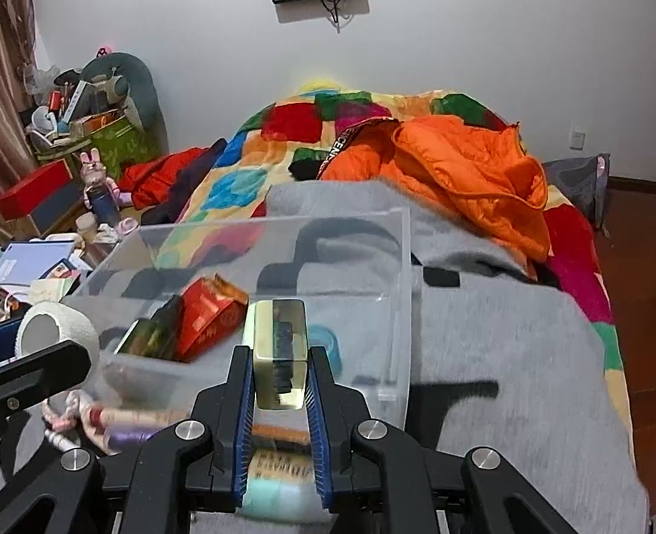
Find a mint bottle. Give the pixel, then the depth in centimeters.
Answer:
(282, 494), 16.6 centimeters

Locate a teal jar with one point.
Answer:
[324, 338]

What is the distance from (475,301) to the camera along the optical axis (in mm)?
286

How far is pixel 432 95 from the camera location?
0.911 m

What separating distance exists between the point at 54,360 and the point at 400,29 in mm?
1737

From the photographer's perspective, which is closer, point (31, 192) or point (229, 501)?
point (229, 501)

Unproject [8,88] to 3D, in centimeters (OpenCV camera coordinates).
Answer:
(-170.1, -100.8, 128.8)

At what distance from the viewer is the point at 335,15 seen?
4.553 feet

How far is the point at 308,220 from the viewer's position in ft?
0.955

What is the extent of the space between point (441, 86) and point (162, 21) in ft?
4.614

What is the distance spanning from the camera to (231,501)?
0.206ft

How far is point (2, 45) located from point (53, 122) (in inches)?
23.90

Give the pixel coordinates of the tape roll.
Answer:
[53,329]

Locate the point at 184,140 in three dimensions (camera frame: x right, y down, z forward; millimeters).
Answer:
(-781, -711, 1880)

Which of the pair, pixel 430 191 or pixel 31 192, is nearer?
pixel 430 191

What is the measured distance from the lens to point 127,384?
8.14 inches

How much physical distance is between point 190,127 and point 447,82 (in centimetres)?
134.9

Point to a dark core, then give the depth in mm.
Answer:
[280,350], 108 mm

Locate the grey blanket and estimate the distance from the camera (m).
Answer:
(510, 350), 0.242 m

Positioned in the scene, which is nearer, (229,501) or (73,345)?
(229,501)

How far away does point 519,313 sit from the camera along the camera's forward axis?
27.4cm

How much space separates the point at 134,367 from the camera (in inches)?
7.28
